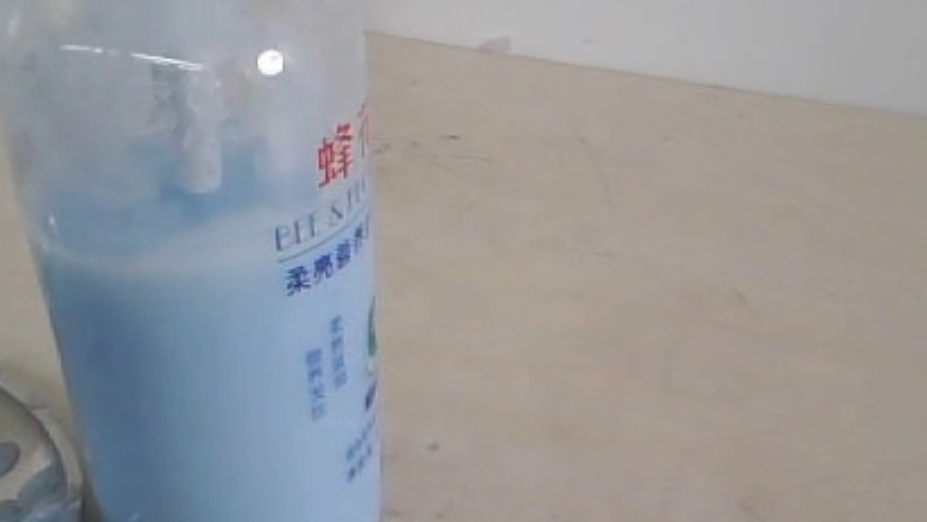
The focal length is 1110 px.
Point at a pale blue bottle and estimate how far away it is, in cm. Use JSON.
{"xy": [179, 44], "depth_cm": 23.2}
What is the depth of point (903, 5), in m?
0.55
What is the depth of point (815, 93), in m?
0.59
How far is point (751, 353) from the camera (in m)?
0.42
